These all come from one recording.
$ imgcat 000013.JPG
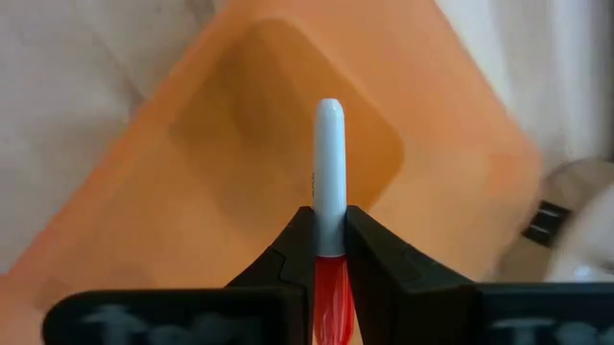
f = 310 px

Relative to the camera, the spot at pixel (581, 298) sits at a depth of 36 mm.
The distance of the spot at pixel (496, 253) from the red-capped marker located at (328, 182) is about 191 mm.
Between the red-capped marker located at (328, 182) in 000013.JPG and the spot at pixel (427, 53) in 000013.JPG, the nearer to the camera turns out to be the red-capped marker located at (328, 182) in 000013.JPG.
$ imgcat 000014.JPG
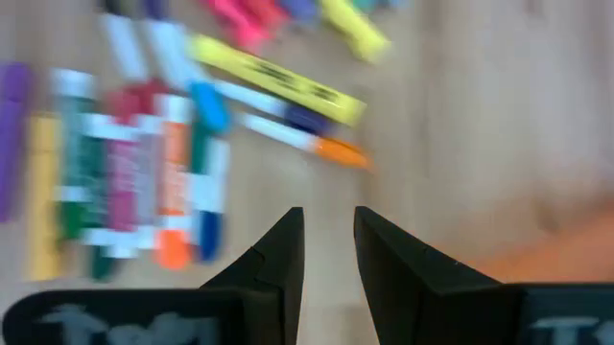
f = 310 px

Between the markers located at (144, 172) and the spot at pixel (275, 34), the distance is 137 mm.
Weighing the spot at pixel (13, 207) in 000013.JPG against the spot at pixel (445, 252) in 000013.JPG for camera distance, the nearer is the spot at pixel (13, 207) in 000013.JPG.
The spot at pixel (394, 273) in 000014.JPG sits 71 mm from the camera.
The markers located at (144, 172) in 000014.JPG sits 226 mm from the camera.
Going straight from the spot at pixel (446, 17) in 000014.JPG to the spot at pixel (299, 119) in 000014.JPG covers 123 mm.
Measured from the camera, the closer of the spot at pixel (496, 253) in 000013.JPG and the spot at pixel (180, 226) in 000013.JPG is the spot at pixel (180, 226) in 000013.JPG.
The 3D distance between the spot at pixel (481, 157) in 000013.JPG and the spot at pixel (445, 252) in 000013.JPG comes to 67 mm.
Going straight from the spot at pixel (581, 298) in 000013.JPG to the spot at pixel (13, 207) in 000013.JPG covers 167 mm.
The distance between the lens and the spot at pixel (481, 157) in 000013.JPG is 195 mm.
